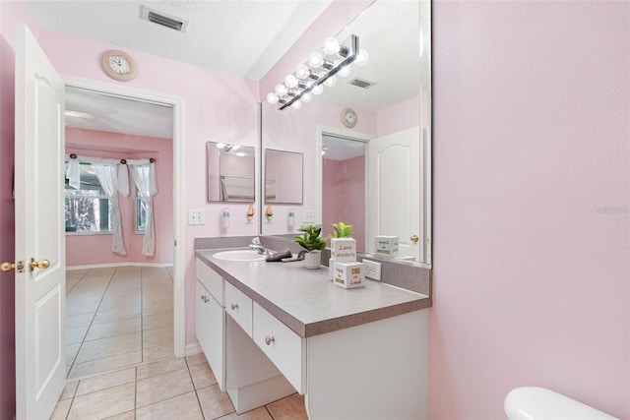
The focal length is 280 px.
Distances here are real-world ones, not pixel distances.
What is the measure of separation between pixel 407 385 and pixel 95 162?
20.2 feet

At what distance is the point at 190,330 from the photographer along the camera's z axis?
2244 mm

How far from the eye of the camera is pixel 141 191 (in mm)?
5461

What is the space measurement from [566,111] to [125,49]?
2.59 meters

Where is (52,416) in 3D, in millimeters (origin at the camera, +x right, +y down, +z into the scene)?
(-1430, 1127, 1533)

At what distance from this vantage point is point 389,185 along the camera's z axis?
4.32 ft

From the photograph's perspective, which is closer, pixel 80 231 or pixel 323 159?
pixel 323 159

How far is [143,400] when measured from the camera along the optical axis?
1669mm

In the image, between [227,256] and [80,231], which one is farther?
[80,231]

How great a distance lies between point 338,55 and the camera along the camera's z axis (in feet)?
5.09

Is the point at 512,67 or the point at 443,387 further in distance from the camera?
the point at 443,387

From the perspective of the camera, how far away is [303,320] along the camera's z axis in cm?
82

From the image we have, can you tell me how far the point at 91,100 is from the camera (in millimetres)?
3426

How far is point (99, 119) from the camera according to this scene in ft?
13.8

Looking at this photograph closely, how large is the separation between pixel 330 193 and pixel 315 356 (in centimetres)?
101

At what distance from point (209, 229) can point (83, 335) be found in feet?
5.04

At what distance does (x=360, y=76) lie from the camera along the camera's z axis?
151 centimetres

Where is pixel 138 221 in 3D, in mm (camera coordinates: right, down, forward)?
(-3508, 235, 5586)

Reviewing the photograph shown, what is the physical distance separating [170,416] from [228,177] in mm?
1638

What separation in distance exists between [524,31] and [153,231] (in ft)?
19.7

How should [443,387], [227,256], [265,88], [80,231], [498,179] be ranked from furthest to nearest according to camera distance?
1. [80,231]
2. [265,88]
3. [227,256]
4. [443,387]
5. [498,179]

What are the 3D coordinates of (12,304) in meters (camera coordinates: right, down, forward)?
(-1.59, 0.50, 1.48)

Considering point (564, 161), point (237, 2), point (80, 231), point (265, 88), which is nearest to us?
point (564, 161)
